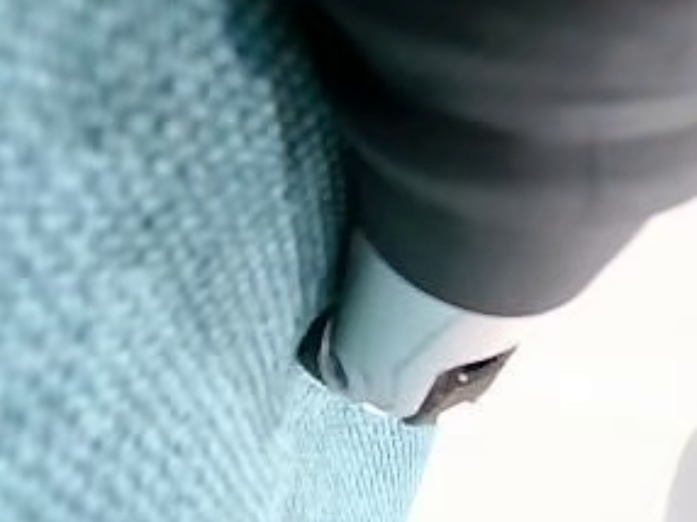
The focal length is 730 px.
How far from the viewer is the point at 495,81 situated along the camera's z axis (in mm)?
78

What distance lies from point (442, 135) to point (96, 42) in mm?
38

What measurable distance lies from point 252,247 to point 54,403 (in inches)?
1.16

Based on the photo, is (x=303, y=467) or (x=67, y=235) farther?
(x=303, y=467)

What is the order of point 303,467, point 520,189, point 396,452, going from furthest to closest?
point 396,452
point 303,467
point 520,189

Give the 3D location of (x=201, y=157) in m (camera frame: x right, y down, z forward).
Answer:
(-0.015, -0.011, 0.075)

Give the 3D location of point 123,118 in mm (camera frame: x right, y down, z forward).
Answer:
(-21, -13, 66)

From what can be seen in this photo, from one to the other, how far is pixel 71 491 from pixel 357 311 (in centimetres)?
4.3

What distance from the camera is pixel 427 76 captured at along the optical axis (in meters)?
0.077

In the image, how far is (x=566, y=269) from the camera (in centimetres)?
9.3

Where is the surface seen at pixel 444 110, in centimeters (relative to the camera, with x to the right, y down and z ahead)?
(1.0, -1.6, 8.1)

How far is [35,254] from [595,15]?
5.5 cm

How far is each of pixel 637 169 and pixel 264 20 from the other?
4.4 cm

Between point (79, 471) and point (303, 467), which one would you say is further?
point (303, 467)

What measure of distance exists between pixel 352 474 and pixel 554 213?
0.214ft

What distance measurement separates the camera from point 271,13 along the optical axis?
7.7 cm

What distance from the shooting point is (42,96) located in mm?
59

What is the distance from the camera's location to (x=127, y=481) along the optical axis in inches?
2.91

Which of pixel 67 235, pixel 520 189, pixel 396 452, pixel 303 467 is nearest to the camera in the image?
pixel 67 235

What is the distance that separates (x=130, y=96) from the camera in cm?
6.6

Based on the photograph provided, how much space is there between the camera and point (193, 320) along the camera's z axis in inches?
3.12

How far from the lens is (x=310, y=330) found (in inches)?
3.91

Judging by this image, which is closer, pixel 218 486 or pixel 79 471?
pixel 79 471
